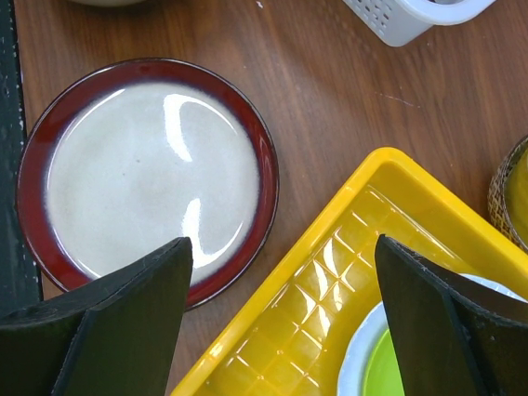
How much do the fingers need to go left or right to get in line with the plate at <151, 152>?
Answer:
Left by 4.3 inches.
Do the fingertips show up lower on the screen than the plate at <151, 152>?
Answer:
Yes.
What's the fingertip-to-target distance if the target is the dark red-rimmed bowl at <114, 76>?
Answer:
9.1 inches.
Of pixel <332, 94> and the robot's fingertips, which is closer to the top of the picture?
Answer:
Pixel <332, 94>.
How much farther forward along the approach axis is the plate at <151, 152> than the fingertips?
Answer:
5.4 inches.
